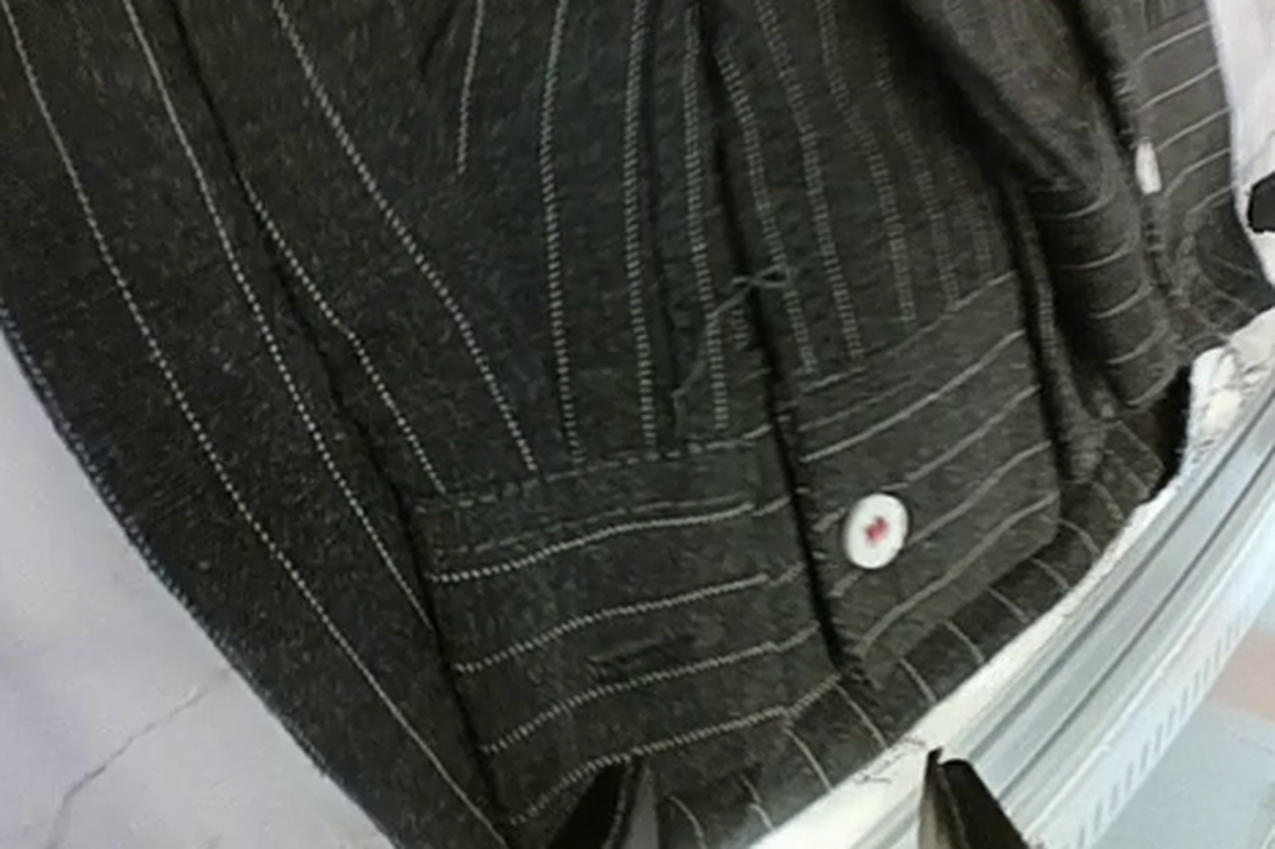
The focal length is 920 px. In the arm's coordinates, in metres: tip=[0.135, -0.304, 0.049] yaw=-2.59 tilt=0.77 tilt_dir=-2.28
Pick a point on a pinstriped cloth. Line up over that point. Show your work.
Pinstriped cloth: pixel (547, 124)
Going straight down, the gripper lands at: (648, 706)
Offset right in the picture ≈ -0.004 m
Offset up in the picture ≈ 0.074 m
Picture right, in the arm's axes = (cos(yaw), sin(yaw)) = (cos(-2.59), sin(-2.59)) = (-0.852, -0.524)
Picture up, in the arm's axes = (-sin(yaw), cos(yaw)) = (0.524, -0.852)
Move = offset right × picture right + offset up × picture up = -0.004 × (-0.852, -0.524) + 0.074 × (0.524, -0.852) = (0.042, -0.061) m
Target = tip + move = (0.135, -0.304) + (0.042, -0.061) = (0.177, -0.365) m
Distance to move = √(0.042² + (-0.061)²) = 0.074 m
Lined up before the move (within 0.02 m)? 0.074 ≥ 0.02, so no
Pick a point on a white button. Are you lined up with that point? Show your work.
White button: pixel (880, 514)
Going straight down, the gripper lands at: (648, 706)
Offset right in the picture ≈ 0.042 m
Offset up in the picture ≈ 0.015 m
Picture right, in the arm's axes = (cos(yaw), sin(yaw)) = (cos(-2.59), sin(-2.59)) = (-0.852, -0.524)
Picture up, in the arm's axes = (-sin(yaw), cos(yaw)) = (0.524, -0.852)
Move = offset right × picture right + offset up × picture up = 0.042 × (-0.852, -0.524) + 0.015 × (0.524, -0.852) = (-0.028, -0.035) m
Target = tip + move = (0.135, -0.304) + (-0.028, -0.035) = (0.107, -0.339) m
Distance to move = √((-0.028)² + (-0.035)²) = 0.045 m
Lined up (within 0.02 m)? 0.045 ≥ 0.02, so no
